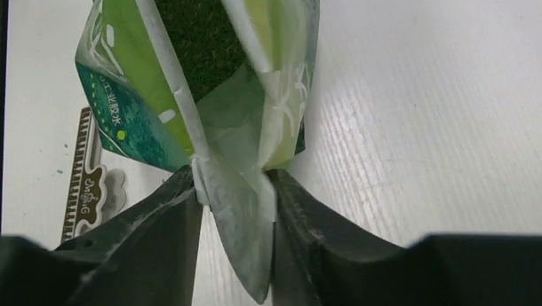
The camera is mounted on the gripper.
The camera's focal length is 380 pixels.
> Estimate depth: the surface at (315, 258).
~71 mm
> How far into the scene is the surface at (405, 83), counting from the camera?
~272 mm
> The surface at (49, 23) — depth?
~336 mm
